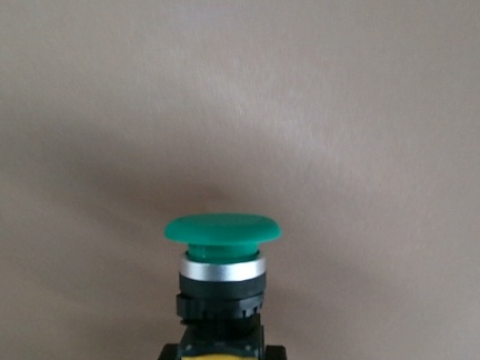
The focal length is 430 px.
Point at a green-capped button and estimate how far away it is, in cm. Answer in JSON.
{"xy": [219, 237], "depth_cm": 12.8}
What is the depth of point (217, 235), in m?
0.128
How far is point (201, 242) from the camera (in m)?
0.128
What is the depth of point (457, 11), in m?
0.199
